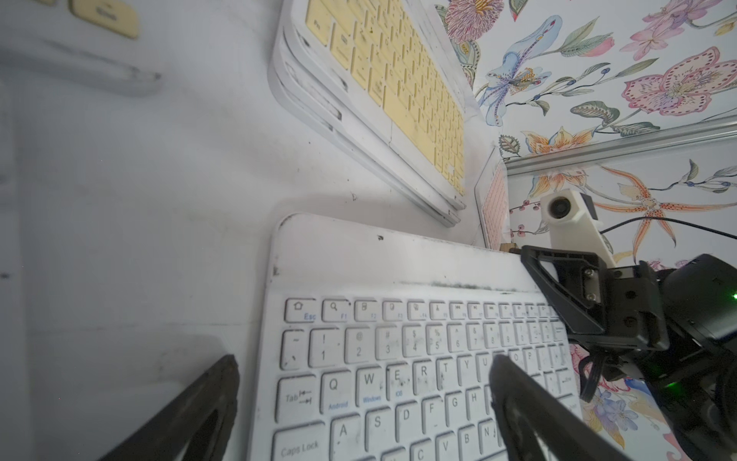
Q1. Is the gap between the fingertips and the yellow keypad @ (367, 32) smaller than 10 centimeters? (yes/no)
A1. no

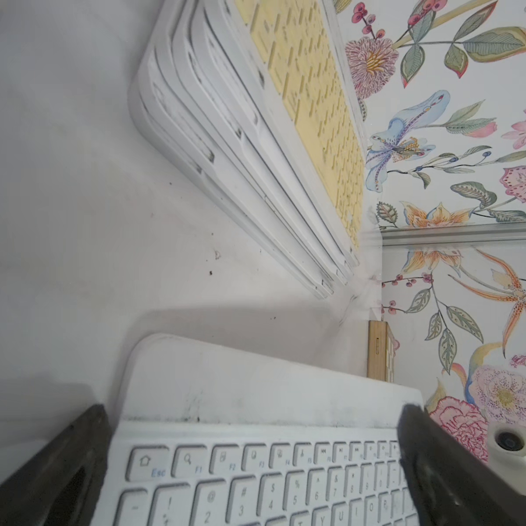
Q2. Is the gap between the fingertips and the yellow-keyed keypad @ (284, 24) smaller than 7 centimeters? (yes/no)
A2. no

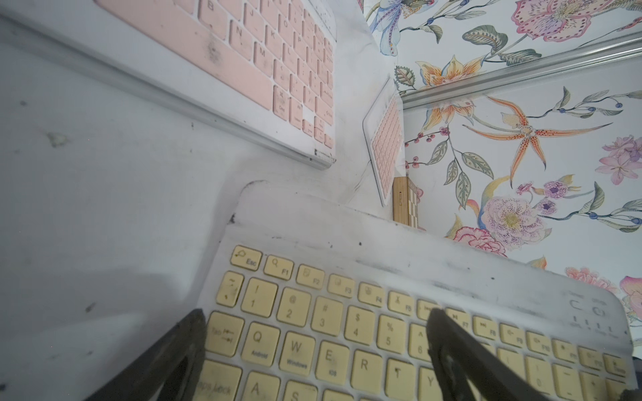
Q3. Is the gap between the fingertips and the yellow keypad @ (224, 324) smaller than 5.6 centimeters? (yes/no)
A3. yes

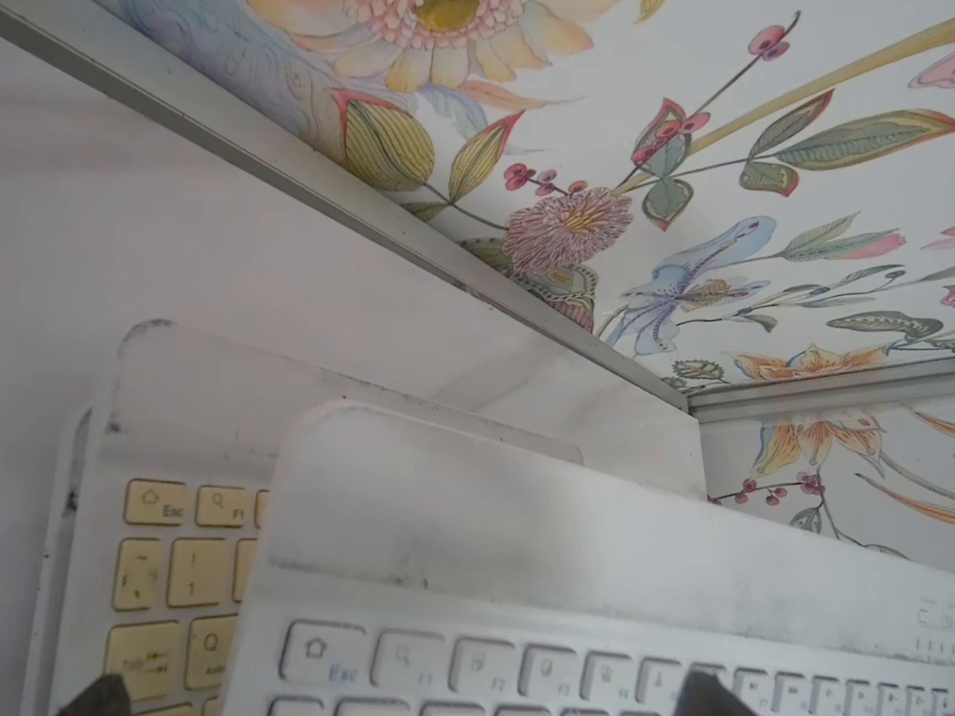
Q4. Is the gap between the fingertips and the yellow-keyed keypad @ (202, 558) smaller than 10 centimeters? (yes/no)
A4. yes

